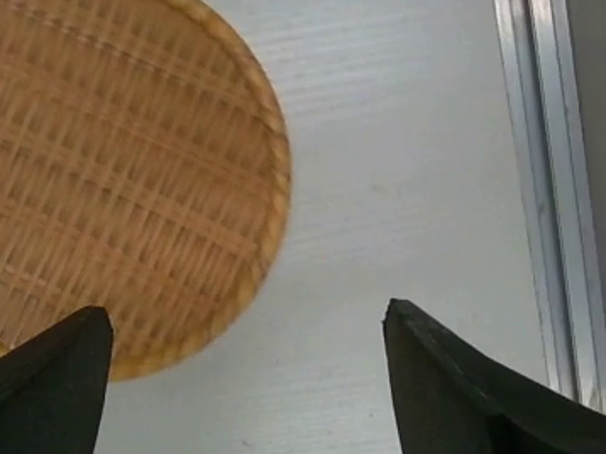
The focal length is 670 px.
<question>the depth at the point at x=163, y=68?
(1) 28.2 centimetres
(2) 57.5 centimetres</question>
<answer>(1)</answer>
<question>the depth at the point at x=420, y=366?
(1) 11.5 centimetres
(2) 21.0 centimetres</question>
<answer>(1)</answer>
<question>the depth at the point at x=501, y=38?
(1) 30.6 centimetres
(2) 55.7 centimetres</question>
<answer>(1)</answer>
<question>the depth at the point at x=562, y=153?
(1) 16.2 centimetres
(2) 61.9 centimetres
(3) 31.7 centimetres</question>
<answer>(3)</answer>
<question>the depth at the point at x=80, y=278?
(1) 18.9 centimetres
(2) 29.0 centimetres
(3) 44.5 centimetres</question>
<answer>(2)</answer>
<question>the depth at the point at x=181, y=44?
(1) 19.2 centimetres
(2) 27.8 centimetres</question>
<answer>(2)</answer>
